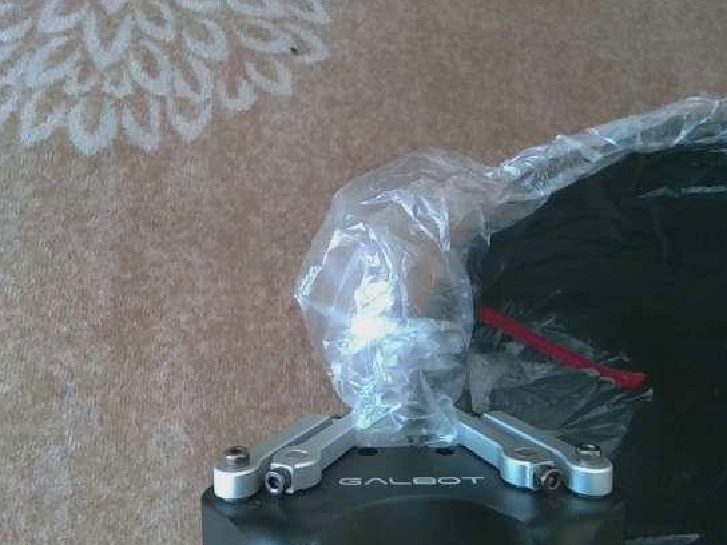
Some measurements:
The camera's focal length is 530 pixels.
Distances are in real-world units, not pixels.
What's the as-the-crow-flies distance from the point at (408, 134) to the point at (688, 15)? 40.9 cm
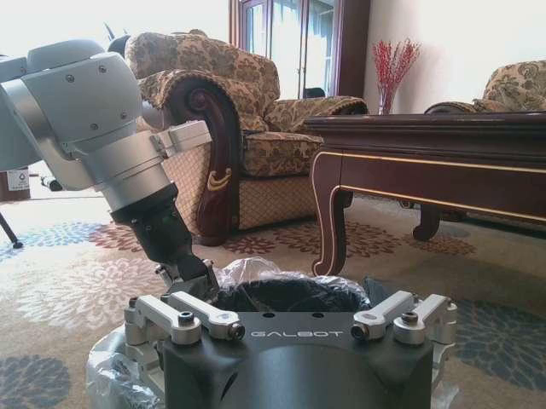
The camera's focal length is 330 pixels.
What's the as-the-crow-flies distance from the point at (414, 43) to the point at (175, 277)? 319.5 cm
